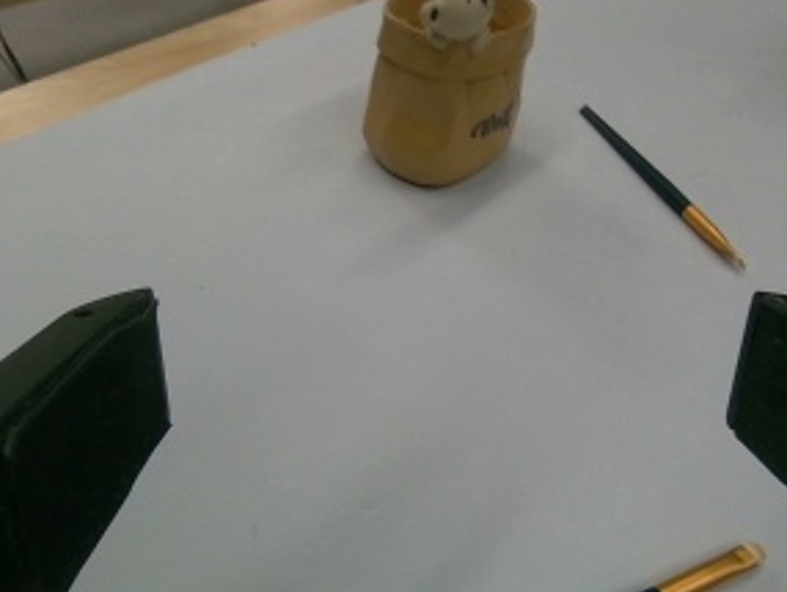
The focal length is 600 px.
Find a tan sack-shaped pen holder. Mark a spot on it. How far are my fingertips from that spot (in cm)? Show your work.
Where the fingertips would meet: pixel (438, 316), depth ~ 11.2 cm
Tan sack-shaped pen holder: pixel (444, 92), depth ~ 27.5 cm
Ahead = object depth - fingertip depth = 27.5 - 11.2 = 16.3 cm
Right of the fingertips ~ 1.7 cm
Down from the fingertips ~ -10.0 cm
Straight-line distance = sqrt(ahead**2 + right**2 + down**2) = sqrt(16.3**2 + 1.7**2 + (-10.0)**2) = 19.2 cm
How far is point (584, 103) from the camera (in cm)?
38.0
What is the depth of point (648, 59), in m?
0.422
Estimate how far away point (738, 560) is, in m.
0.185
